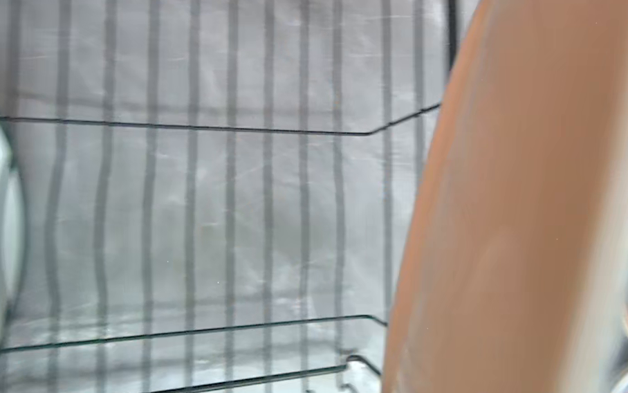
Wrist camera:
Is it pixel column 246, row 185 or pixel column 615, row 221 that's farther from the camera?
Pixel column 246, row 185
How far away does pixel column 235, row 35 sit from the point where this was shot?
369 mm
Give an estimate of the distance between pixel column 246, row 185 and pixel column 235, row 35.
108 mm
Give me the range from the camera to pixel column 373, row 132.
388 mm
What is the Euclidean distance between pixel column 373, row 132 and pixel column 386, row 96?
34 mm
Compute the depth of pixel column 39, row 179 in camera coordinates.
345 mm
I'd like the distance from the camera to pixel column 76, row 216.
349 mm
Could you check if pixel column 386, row 96 is closer to the camera than 200 mm?
No
